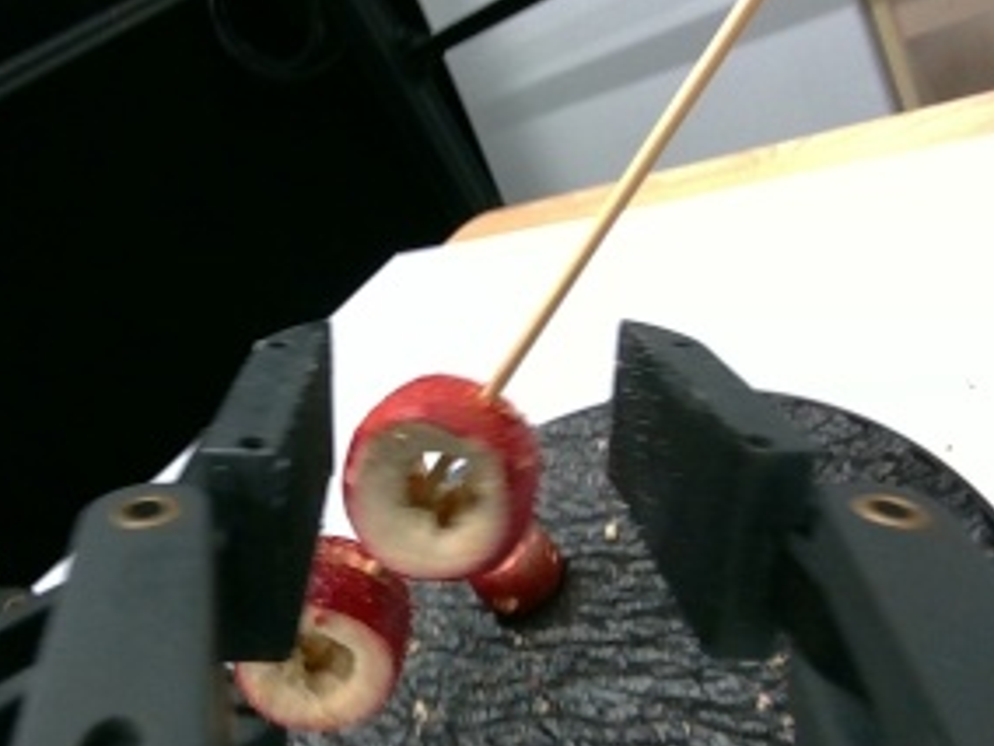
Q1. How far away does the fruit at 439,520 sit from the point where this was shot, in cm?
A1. approx. 12.4 centimetres

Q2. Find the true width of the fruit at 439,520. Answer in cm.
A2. approx. 2.9 centimetres

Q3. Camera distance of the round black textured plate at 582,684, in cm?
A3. approx. 20.3 centimetres

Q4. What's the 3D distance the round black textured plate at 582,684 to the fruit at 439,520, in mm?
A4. approx. 109 millimetres

